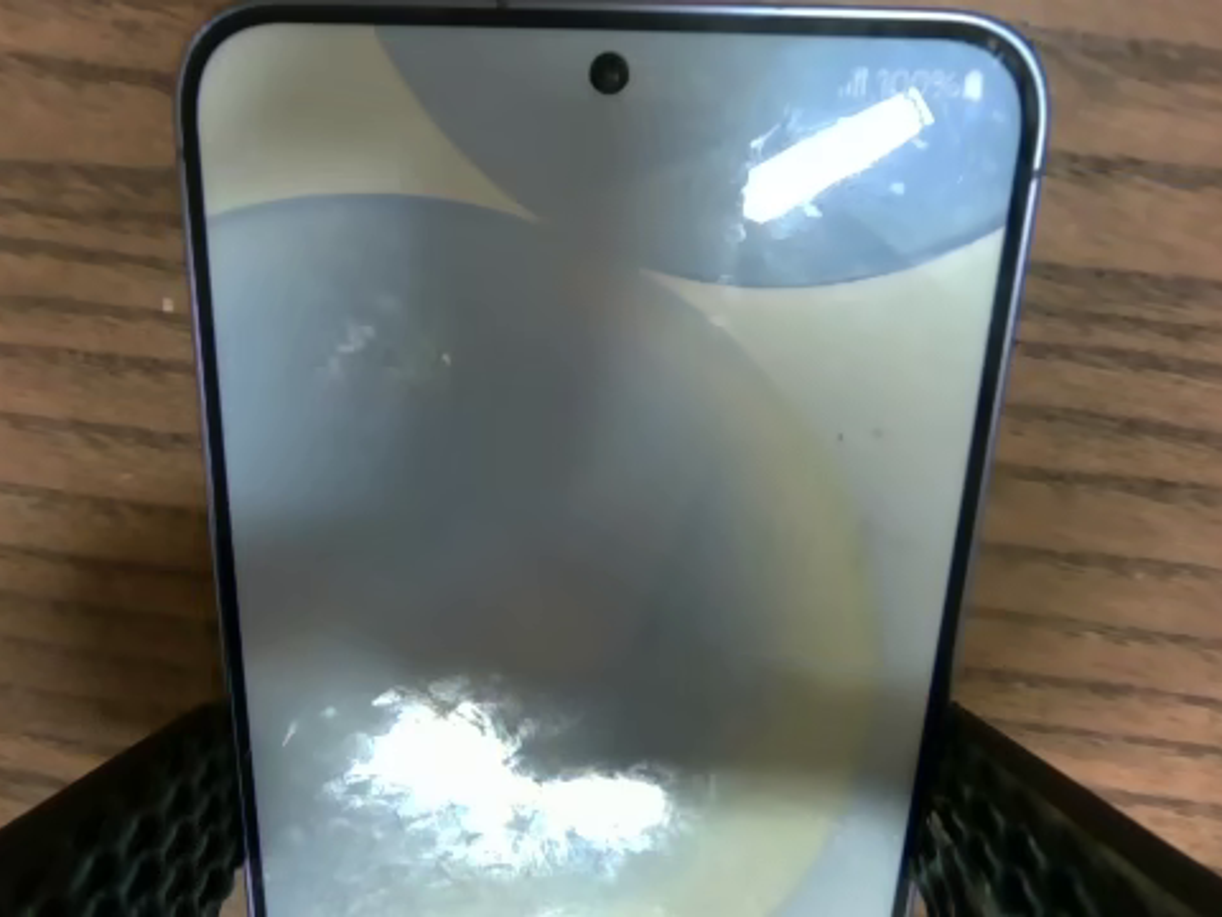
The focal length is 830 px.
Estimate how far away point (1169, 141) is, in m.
0.080
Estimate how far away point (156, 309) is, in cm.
8.4
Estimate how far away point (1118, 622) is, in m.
0.093
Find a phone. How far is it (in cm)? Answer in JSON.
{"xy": [596, 383], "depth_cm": 8.0}
